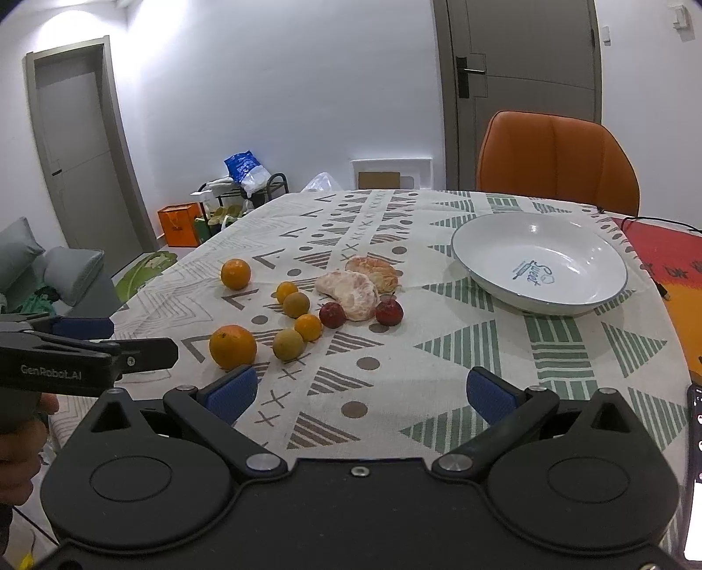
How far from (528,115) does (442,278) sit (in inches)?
27.43

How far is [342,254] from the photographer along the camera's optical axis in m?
0.423

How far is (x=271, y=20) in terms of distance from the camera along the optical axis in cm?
143.4

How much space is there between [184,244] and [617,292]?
2.829 m

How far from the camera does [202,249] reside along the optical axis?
1.693 ft

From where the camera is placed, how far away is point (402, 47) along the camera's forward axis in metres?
1.390

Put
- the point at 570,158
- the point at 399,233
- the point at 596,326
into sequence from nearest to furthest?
the point at 596,326, the point at 399,233, the point at 570,158

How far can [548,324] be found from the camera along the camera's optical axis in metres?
0.279

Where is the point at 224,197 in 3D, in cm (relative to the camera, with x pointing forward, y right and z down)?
(204.6, -92.4, -63.1)

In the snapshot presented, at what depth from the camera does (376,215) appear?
52.9cm

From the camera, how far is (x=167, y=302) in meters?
0.385

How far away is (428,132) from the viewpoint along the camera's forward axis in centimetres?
162.7

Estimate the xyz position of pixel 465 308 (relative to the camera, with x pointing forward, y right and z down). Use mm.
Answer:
(313, 104, 18)

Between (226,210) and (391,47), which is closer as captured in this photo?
(391,47)

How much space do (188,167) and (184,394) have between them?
2.664 m

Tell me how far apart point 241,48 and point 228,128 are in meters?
0.582

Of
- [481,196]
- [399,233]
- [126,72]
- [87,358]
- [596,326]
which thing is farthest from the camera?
[126,72]

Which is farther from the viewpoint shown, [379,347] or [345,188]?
[345,188]

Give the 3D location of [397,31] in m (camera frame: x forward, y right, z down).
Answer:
(1.339, 0.200, -1.377)

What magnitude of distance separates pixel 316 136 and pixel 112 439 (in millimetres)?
2028

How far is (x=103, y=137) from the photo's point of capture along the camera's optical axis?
1855 mm

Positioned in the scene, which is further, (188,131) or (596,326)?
(188,131)

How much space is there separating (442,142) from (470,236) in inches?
58.72
